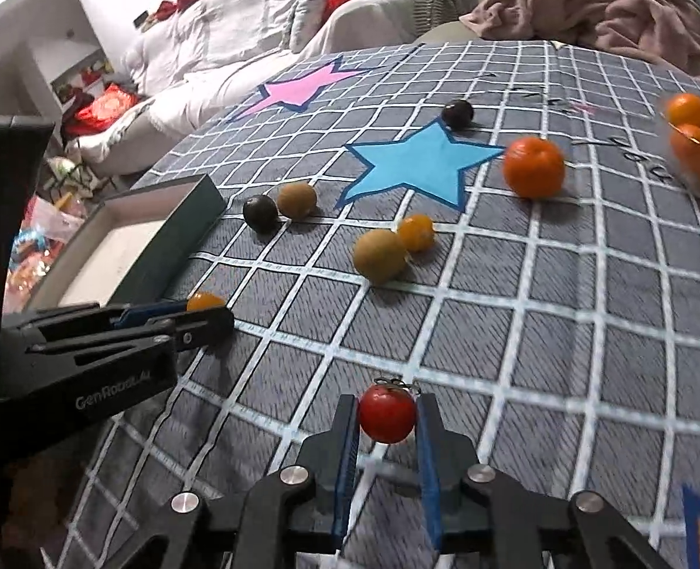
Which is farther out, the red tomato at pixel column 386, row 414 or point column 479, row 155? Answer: Point column 479, row 155 is further.
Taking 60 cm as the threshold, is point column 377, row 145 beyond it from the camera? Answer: No.
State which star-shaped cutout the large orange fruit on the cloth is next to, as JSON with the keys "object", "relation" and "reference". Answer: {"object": "large orange fruit", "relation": "next to", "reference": "blue star"}
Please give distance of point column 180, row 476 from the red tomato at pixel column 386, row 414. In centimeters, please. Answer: Somewhere around 11.6 cm.
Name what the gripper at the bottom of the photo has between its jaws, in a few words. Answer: A small red tomato
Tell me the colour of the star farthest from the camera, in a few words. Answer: Pink with a dark blue edge
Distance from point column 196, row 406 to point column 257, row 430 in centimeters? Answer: I'd say 4.3 cm.
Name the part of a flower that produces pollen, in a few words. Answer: The anther, part of the stamen
